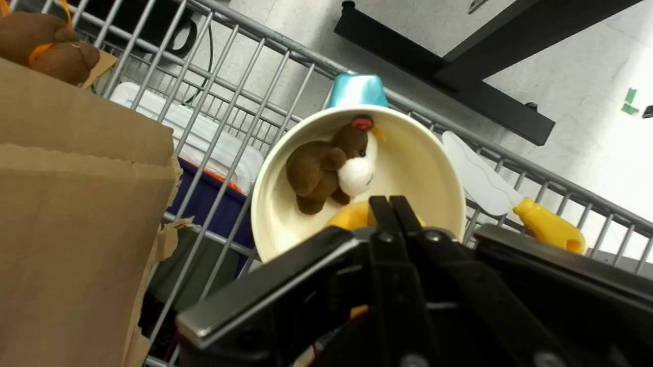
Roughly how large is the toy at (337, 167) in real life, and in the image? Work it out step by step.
True span ≈ 6.0 cm
Endpoints: (293, 190), (377, 147)
Apparent span = √((377 − 293)² + (190 − 147)²) = 94 px
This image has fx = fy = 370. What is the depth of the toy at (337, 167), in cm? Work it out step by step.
Depth = focal length × true span ÷ apparent span = 370 × 6.0 ÷ 94 = 23.6 cm
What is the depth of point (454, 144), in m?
0.278
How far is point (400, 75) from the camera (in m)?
1.000
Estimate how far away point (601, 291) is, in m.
0.100
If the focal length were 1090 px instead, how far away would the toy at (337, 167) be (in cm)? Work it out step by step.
Depth = focal length × true span ÷ apparent span = 1090 × 6.0 ÷ 94 = 69.6 cm
